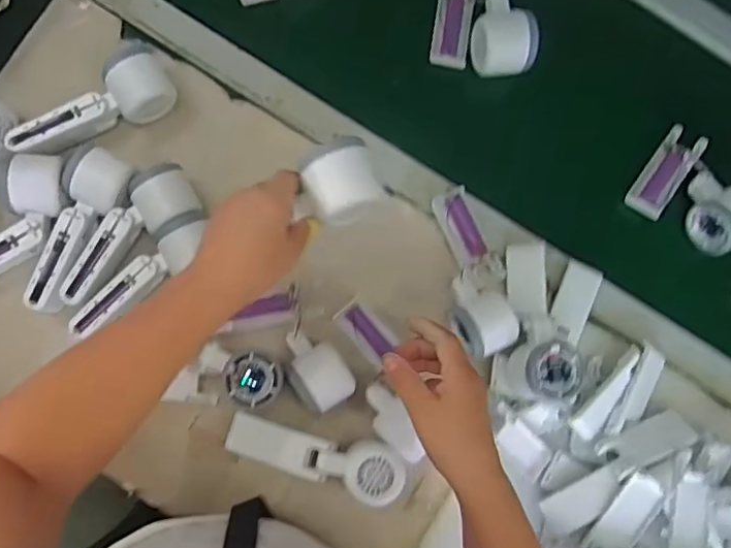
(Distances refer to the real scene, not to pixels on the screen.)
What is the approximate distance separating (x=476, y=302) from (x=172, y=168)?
33.1cm

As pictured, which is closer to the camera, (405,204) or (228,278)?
(228,278)

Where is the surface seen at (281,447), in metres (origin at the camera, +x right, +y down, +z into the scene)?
(-0.083, 0.170, 0.551)

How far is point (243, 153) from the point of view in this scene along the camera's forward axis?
1.907 ft

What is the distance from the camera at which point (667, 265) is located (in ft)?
2.311

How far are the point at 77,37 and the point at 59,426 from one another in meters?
0.458

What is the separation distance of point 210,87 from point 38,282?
0.870 ft

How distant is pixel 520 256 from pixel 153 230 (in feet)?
1.229

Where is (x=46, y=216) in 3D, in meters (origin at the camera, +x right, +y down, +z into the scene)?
(-0.311, -0.056, 0.547)

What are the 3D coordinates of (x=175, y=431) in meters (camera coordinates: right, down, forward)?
(-0.195, 0.161, 0.568)

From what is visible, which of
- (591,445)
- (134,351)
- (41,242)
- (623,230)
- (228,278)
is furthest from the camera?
(623,230)

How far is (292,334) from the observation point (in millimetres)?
576

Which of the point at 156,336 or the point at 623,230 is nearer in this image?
the point at 156,336

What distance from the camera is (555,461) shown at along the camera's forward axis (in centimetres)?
60.3

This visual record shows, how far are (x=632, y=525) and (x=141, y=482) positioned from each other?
1.593 feet

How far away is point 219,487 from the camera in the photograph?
22.38 inches

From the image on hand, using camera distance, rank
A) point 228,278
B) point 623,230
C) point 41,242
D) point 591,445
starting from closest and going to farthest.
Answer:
point 228,278 < point 41,242 < point 591,445 < point 623,230

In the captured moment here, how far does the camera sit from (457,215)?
623 millimetres

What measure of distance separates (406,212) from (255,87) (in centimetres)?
21.2

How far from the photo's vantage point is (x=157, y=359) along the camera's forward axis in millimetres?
375

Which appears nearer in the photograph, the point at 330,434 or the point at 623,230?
the point at 330,434

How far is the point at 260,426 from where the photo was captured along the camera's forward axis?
0.560 metres

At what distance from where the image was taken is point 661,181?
26.27 inches
